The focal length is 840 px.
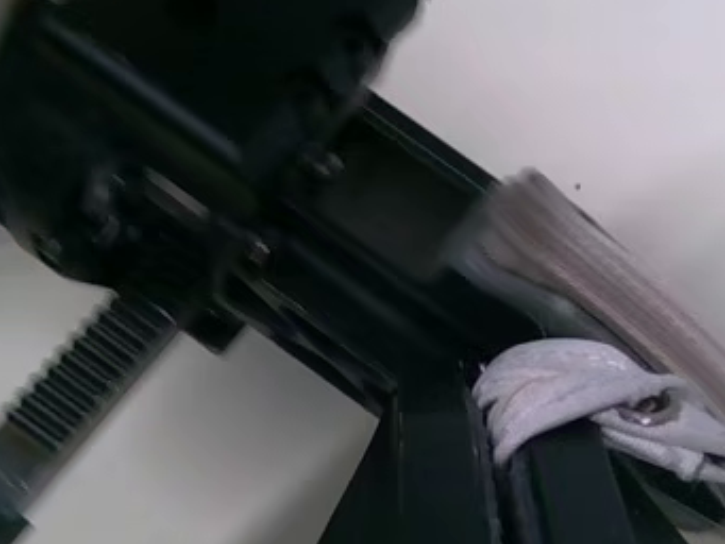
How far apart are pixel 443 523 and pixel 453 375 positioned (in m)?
0.023

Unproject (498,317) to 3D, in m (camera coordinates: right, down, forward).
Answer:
(0.016, 0.005, 0.097)

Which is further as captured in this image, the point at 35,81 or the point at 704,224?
the point at 704,224

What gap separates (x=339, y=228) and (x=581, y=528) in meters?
0.049

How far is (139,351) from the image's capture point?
0.344ft

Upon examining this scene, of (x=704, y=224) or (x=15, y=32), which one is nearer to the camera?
(x=15, y=32)

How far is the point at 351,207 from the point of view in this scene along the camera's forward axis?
10.3 centimetres

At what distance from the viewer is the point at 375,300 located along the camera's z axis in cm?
10.3

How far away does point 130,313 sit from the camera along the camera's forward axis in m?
0.105

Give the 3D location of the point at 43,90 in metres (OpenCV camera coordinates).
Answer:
(-0.034, -0.020, 0.092)

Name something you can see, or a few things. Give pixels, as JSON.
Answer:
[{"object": "pale pull cord", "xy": [568, 392]}]

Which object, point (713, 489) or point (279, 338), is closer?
point (713, 489)

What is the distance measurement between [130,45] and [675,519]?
0.077m

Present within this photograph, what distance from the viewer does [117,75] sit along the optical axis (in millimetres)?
90

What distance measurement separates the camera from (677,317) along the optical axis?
89mm

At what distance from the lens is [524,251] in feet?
0.313

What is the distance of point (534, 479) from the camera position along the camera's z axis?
6.8cm

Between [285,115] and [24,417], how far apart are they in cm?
4.7
